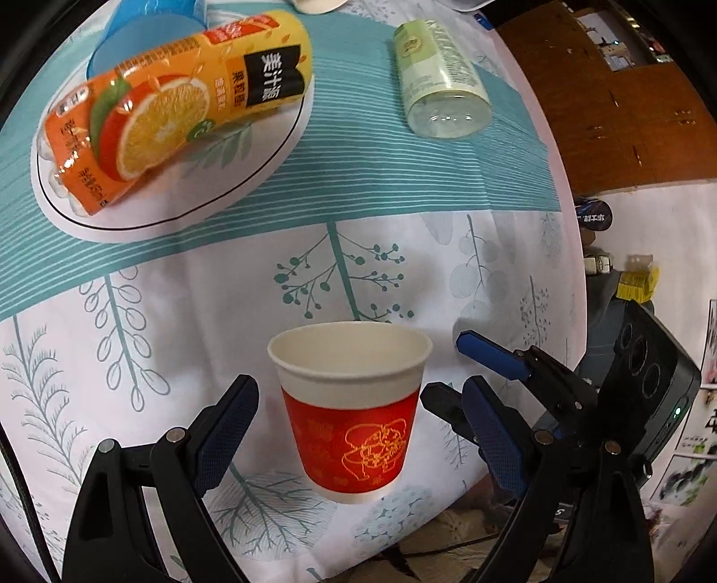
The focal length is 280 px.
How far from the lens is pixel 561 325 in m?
0.317

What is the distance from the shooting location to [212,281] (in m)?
0.120

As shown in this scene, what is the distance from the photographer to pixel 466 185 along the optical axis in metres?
0.209

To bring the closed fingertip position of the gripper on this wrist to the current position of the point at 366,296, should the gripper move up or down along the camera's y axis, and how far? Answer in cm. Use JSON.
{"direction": "up", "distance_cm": 4.0}

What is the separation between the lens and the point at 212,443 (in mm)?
70

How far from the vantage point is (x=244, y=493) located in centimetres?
12.3

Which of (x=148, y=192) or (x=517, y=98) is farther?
(x=517, y=98)

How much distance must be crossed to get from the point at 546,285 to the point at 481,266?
15.1 centimetres

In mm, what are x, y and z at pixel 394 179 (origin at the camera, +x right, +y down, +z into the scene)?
(25, -84, 172)

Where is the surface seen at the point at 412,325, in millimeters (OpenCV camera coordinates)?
(36, 14, 178)

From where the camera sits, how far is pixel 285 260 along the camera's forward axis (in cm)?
13.8

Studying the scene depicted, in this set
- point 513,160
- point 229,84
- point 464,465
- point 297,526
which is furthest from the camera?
point 513,160

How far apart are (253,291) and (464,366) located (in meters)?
0.166

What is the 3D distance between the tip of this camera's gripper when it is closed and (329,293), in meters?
0.048

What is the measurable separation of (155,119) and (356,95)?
14.5cm

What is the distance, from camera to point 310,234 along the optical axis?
14.5 cm

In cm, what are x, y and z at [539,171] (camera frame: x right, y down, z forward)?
(26.1, -19.1, 29.8)

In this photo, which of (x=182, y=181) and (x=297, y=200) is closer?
(x=182, y=181)

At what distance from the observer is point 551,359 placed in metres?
0.174

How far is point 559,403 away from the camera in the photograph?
144 millimetres

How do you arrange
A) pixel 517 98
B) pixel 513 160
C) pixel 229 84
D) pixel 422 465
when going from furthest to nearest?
pixel 517 98
pixel 513 160
pixel 422 465
pixel 229 84

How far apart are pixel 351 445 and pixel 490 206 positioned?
23.3cm

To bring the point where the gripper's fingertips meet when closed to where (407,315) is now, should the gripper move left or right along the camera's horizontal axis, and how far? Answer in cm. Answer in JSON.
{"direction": "right", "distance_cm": 3.3}

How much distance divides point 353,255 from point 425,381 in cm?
10.0

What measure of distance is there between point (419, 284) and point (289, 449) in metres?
0.131

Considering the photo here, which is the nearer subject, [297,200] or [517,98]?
[297,200]

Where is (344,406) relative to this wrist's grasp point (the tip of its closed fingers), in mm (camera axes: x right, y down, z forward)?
(-4, -1, -42)
